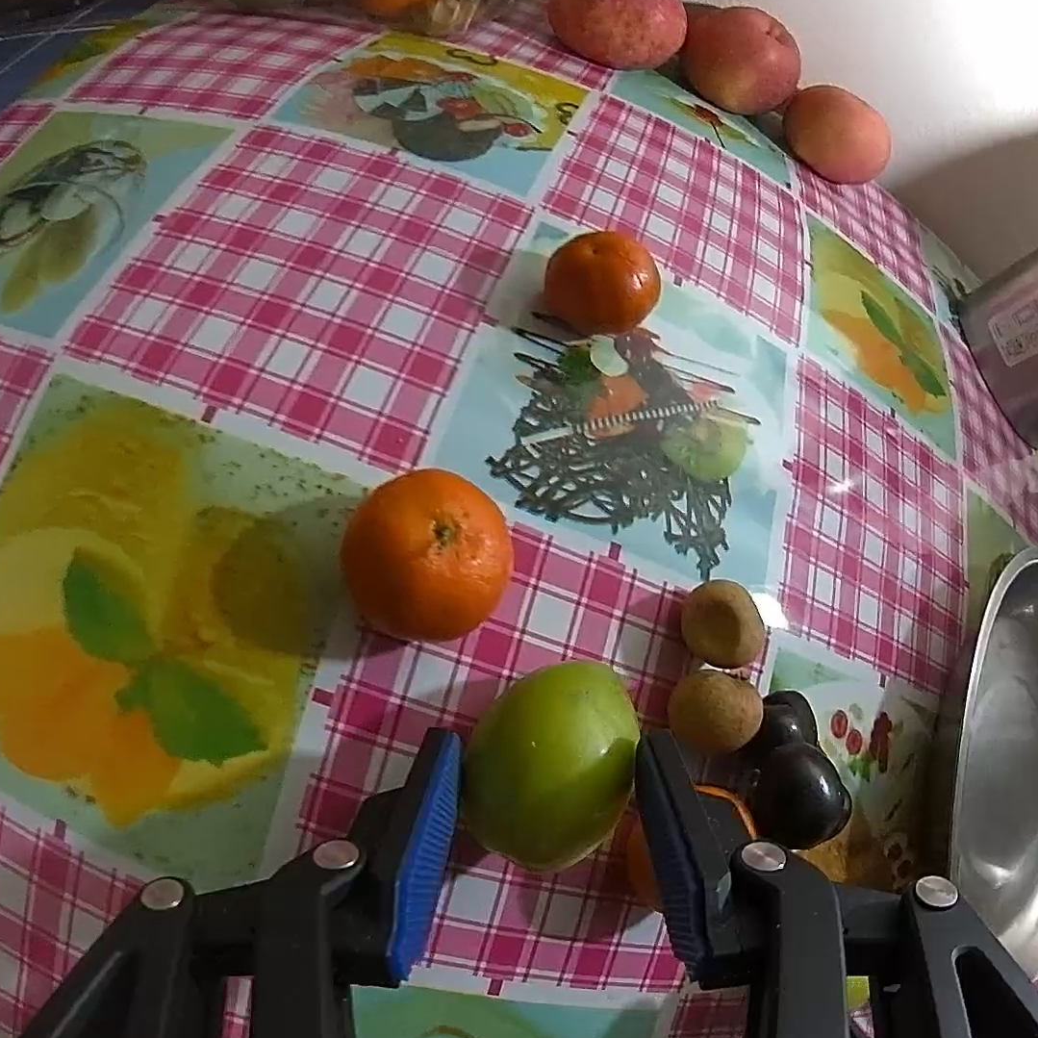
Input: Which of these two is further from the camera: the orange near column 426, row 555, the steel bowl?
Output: the steel bowl
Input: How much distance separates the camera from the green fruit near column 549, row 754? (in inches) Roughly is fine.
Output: 4 inches
